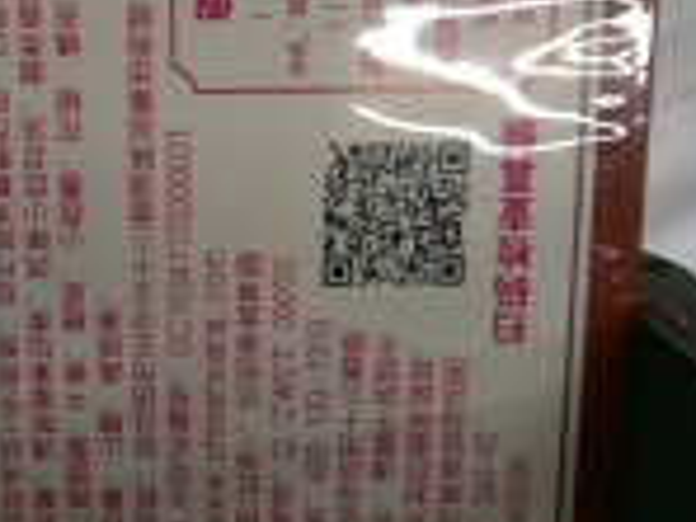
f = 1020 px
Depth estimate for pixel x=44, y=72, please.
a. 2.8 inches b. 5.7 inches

a. 2.8 inches

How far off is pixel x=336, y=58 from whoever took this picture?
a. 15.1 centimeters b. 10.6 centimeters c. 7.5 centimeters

c. 7.5 centimeters

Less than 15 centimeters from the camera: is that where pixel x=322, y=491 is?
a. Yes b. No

a. Yes

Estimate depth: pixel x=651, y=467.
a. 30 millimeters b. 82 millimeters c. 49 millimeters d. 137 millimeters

b. 82 millimeters

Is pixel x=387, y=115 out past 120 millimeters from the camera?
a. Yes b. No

b. No

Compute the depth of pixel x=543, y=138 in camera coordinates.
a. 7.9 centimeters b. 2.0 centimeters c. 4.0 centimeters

a. 7.9 centimeters

